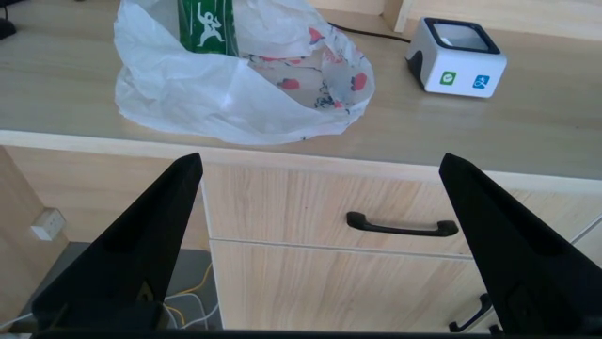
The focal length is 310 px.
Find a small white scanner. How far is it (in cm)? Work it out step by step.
Pixel: (455, 56)
Opposite edges: (407, 52), (506, 64)
Size in the image = sqrt((506 - 407)^2 + (64 - 52)^2) = 100 px
Real size: about 12.7 cm
Distance = focal length * real size / size in the image = 310 * 12.7 / 100 = 39.4 cm
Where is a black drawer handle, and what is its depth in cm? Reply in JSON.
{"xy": [403, 231], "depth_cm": 33.6}
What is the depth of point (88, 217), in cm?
107.7
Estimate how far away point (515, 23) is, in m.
0.656
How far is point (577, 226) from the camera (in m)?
0.356
